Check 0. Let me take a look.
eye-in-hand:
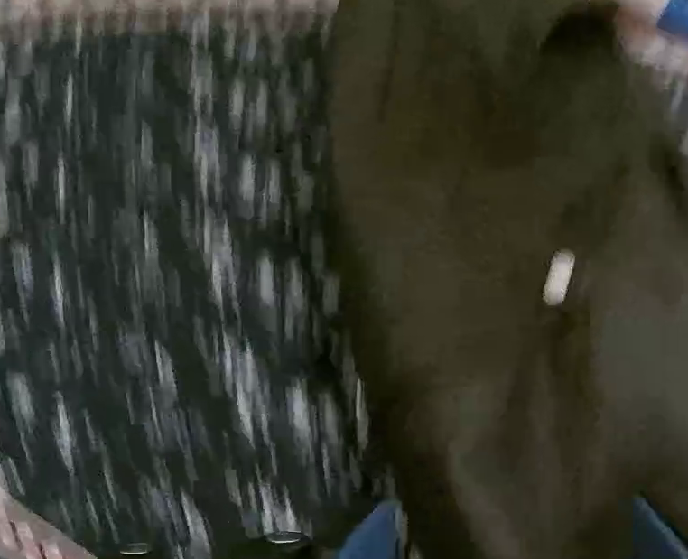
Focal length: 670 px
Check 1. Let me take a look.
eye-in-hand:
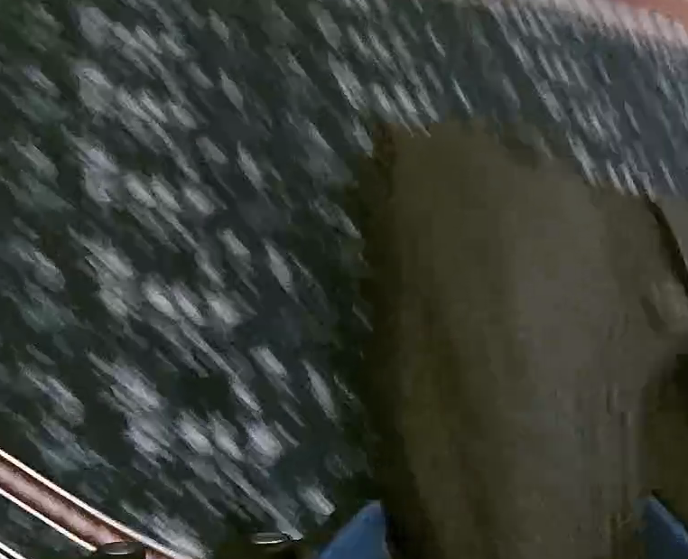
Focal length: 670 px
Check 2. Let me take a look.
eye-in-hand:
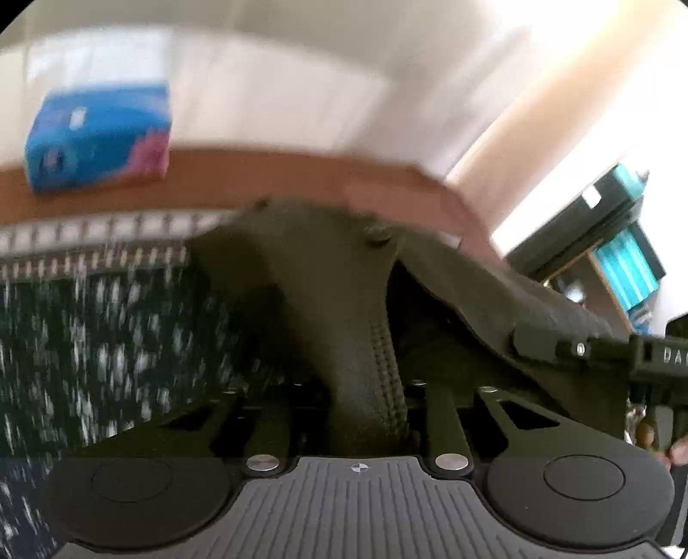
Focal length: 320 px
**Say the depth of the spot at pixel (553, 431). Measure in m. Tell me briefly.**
It's roughly 0.061m from the lens.

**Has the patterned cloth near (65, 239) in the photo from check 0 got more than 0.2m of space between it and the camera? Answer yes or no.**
yes

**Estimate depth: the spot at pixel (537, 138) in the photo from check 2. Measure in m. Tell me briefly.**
0.478m, roughly.

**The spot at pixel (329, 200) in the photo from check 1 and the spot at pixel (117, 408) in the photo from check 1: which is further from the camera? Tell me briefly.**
The spot at pixel (329, 200) in the photo from check 1, I'd say.

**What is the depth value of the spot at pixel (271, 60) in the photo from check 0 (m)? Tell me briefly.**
It's roughly 0.326m from the lens.

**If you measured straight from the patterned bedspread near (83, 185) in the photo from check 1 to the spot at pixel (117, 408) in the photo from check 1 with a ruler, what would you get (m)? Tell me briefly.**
Best guess: 0.098m.

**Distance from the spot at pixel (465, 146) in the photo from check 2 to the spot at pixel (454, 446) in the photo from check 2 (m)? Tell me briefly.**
That's roughly 0.631m.

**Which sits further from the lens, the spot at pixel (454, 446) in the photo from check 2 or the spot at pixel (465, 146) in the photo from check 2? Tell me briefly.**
Probably the spot at pixel (465, 146) in the photo from check 2.

